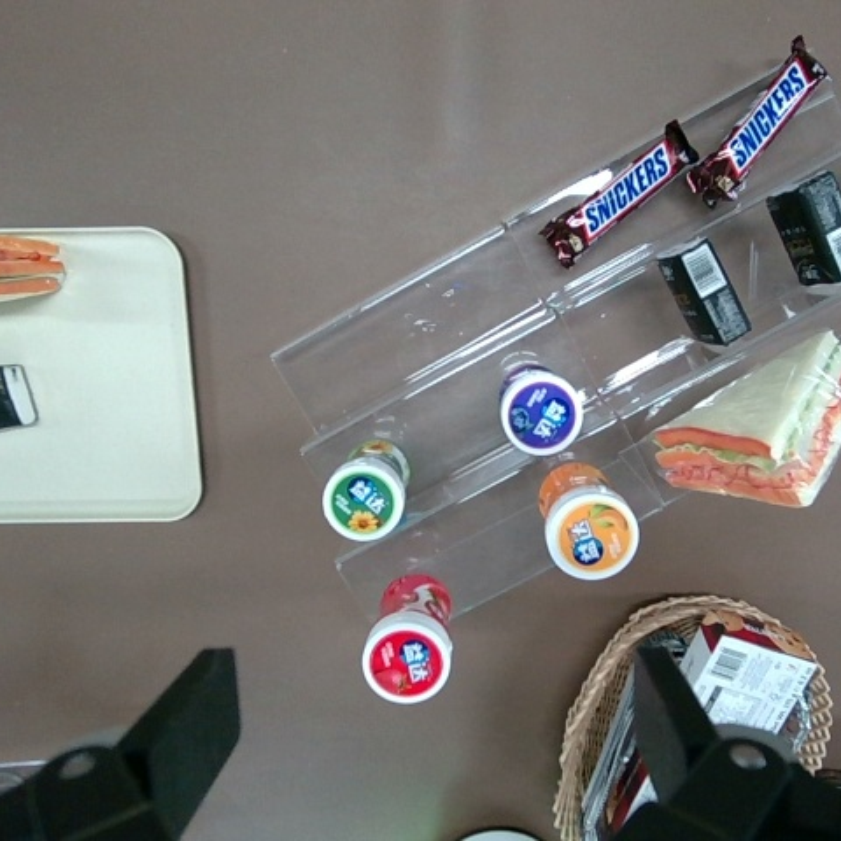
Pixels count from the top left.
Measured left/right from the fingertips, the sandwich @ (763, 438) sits 16.4 centimetres right.
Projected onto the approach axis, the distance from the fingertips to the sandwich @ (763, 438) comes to 22.5 centimetres.
